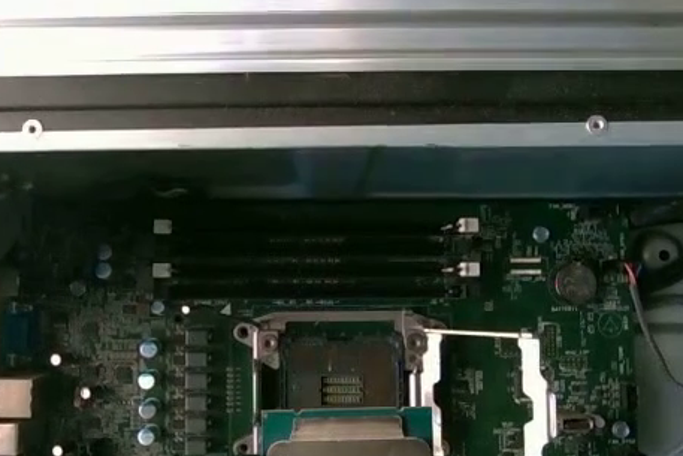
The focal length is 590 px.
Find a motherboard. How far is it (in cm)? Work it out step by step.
Position in the image: (163, 328)
Edges: (1, 370), (632, 374)
Apparent span = √((632 - 1)² + (374 - 370)²) = 631 px
Physical span ≈ 30.0 cm
Depth = focal length · physical span / apparent span = 590 · 30.0 / 631 = 28.1 cm
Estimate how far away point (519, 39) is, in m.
0.312
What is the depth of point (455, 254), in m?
0.281
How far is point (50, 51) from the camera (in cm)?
31.3
